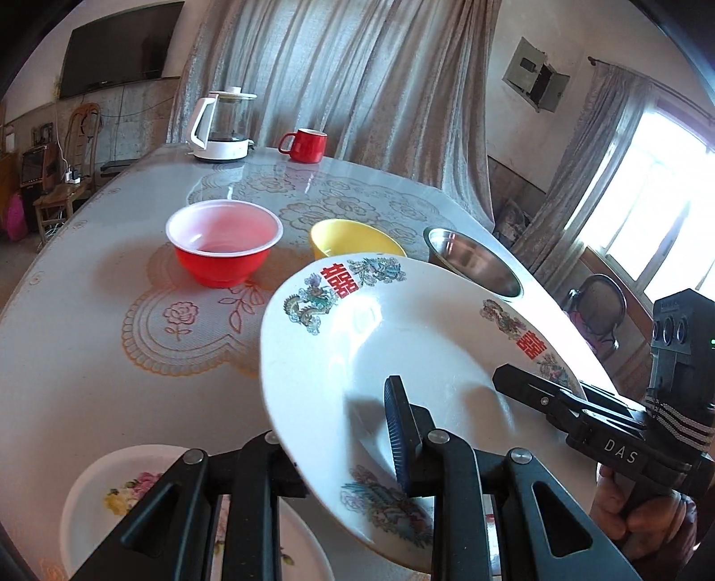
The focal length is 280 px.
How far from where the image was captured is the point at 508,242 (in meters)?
2.35

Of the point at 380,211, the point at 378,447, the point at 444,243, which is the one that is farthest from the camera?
the point at 380,211

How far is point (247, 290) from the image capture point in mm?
251

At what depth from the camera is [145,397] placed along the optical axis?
143 millimetres

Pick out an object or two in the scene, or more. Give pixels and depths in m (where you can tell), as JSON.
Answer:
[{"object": "white kettle", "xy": [224, 124], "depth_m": 0.443}, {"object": "lace-covered table", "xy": [80, 356]}, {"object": "yellow bowl", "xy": [354, 239], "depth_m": 0.341}, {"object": "chair", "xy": [599, 308]}, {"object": "red mug", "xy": [305, 144], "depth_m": 0.595}, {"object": "red bowl", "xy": [224, 245], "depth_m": 0.277}]

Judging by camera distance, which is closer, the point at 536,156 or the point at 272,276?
the point at 272,276

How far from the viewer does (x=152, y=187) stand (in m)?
0.34

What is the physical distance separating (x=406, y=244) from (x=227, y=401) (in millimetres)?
370

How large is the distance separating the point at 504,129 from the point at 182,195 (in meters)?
2.65

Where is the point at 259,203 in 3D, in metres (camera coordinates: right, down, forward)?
(-0.152, -0.173, 0.395)

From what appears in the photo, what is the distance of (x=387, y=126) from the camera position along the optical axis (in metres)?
1.50

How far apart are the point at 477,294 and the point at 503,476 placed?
5.90 inches

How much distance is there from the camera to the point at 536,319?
42.8 centimetres

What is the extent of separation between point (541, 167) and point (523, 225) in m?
0.75

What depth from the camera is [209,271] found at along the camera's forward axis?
0.21 meters

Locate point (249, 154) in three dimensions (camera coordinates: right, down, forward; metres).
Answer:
(-0.269, -0.401, 0.579)

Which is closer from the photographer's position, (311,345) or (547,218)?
(311,345)

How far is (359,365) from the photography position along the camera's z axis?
0.14m
